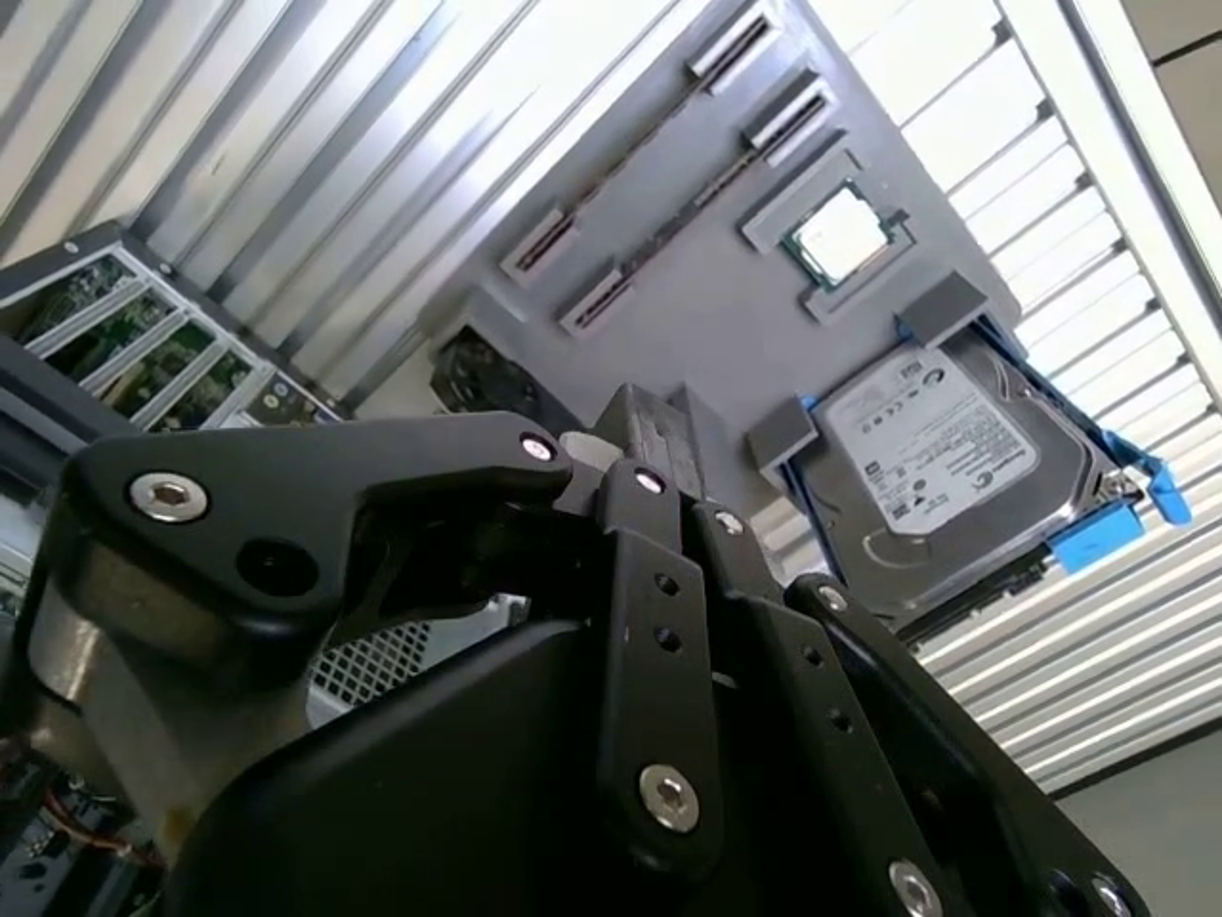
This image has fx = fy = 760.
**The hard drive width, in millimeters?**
100 mm

